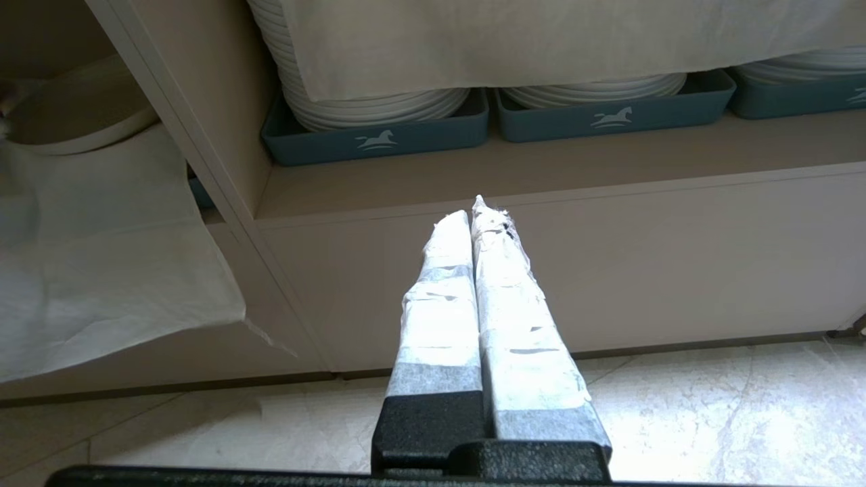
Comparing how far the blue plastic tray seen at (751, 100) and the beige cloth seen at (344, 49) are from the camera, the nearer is the beige cloth.
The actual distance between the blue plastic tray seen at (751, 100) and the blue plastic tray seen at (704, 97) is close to 6cm.
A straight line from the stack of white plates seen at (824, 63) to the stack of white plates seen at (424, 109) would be 43cm long.
